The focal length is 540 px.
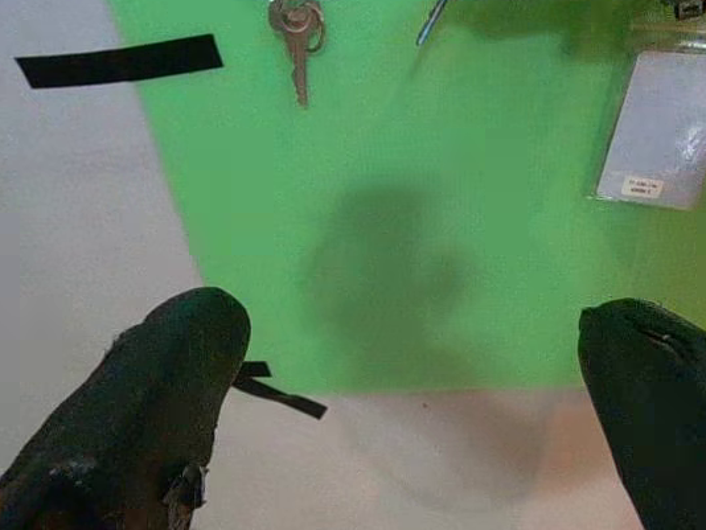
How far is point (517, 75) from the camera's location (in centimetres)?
26.4

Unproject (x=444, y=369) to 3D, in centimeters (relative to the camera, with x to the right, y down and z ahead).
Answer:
(6.6, 7.5, 38.1)

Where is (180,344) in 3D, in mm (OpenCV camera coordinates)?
(-25, 11, 77)

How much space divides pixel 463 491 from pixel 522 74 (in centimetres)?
34.8

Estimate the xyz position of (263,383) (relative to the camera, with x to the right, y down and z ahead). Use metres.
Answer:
(-0.067, 0.090, 0.403)

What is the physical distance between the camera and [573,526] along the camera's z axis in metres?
0.473

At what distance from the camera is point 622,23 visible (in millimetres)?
245

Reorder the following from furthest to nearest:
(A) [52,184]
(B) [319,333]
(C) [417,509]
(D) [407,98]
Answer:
(C) [417,509] → (B) [319,333] → (A) [52,184] → (D) [407,98]

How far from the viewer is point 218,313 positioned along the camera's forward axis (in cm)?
9.3

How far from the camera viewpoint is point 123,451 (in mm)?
61

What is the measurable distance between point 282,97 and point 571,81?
0.145 metres

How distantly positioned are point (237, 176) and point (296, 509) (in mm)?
328

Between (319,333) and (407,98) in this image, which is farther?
(319,333)

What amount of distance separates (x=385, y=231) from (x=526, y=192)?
0.275 feet

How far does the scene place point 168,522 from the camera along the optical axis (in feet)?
0.227

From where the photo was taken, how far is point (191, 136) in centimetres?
29.9

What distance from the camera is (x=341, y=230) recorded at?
1.063 feet

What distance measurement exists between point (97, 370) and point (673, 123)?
0.931 feet

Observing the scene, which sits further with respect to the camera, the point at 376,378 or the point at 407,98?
the point at 376,378

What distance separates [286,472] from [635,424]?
422 mm

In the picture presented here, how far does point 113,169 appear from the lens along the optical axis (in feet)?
1.029

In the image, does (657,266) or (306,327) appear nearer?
(657,266)

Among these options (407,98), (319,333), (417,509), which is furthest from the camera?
(417,509)
